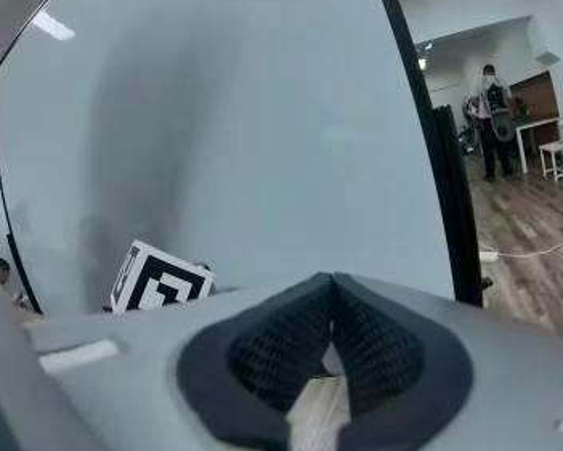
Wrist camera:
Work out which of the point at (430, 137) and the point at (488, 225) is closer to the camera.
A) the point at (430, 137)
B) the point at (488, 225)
A)

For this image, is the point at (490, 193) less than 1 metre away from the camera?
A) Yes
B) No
B)

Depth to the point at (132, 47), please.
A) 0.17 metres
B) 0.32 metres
B)

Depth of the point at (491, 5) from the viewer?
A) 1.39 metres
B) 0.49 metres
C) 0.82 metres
A)

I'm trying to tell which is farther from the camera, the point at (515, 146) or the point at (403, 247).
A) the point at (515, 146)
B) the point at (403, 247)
A)

